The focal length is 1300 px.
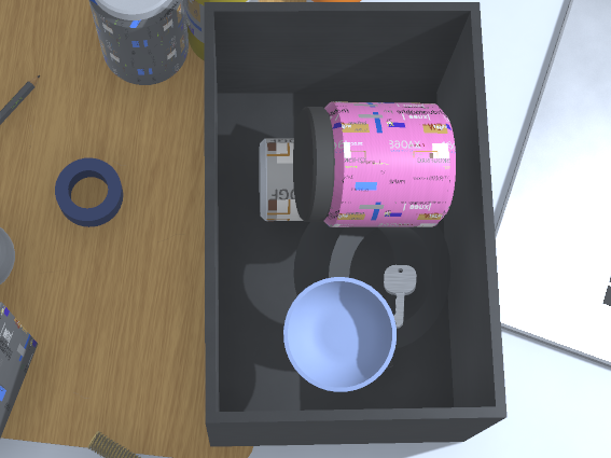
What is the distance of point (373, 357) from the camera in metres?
0.926

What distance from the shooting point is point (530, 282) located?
1.054 metres

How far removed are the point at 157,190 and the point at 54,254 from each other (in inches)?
3.89

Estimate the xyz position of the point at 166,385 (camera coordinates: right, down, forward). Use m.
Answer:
(-0.110, 0.123, 1.028)

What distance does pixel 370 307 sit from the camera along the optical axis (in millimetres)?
929

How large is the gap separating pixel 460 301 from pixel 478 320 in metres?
0.074

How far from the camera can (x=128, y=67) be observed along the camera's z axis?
104.9cm

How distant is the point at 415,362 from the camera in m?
1.040

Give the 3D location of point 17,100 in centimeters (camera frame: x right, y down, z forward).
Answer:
(-23.9, -10.6, 107.4)

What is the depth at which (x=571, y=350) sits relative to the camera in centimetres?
104.3

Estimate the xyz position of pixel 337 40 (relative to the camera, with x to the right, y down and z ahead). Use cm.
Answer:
(2.5, -14.4, 98.5)

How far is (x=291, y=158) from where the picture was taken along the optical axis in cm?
100.9

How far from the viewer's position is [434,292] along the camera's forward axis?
989mm

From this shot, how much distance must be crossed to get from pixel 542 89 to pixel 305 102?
0.202 metres

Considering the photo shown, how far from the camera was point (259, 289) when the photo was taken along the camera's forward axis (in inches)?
41.28
